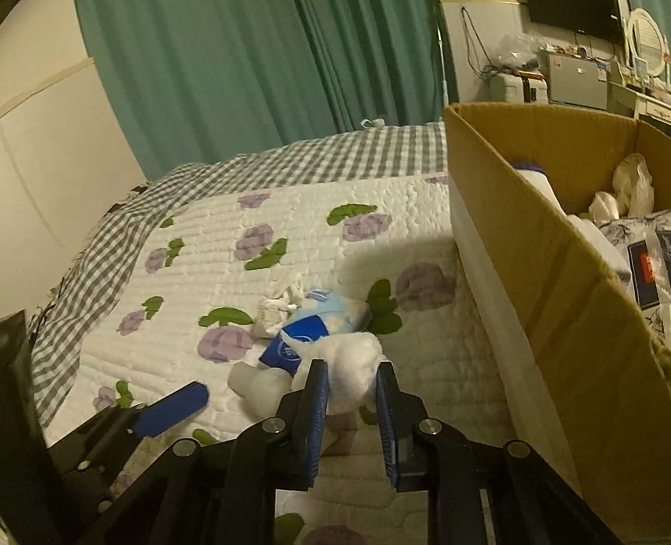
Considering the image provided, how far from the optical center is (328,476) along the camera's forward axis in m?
0.125

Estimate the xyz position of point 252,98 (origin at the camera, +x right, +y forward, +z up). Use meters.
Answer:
(-0.395, 1.172, 0.818)

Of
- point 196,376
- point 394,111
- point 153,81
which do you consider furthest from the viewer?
point 394,111

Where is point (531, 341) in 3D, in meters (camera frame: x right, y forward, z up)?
(0.064, 0.079, -0.021)

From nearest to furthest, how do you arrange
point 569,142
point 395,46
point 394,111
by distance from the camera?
point 569,142, point 395,46, point 394,111

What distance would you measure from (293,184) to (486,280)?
0.290 m

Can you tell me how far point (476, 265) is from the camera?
135 millimetres

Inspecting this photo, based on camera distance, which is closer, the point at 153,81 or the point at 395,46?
the point at 153,81

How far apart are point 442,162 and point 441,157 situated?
15 millimetres

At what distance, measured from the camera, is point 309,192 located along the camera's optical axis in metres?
0.328

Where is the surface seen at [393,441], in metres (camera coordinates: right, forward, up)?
(0.015, 0.066, -0.043)

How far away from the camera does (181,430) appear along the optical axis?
6.67 inches

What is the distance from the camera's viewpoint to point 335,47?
5.195ft

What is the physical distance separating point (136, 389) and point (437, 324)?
260 millimetres

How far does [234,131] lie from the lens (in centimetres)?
109.8

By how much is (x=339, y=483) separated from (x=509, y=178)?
0.500 ft

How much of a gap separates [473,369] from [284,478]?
0.408 feet

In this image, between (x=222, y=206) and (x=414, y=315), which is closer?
(x=414, y=315)

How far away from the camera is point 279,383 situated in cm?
15.4

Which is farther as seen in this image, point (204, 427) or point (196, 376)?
point (196, 376)

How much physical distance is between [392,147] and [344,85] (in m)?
1.819

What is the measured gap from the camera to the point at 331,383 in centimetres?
10.7

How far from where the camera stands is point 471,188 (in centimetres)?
12.4
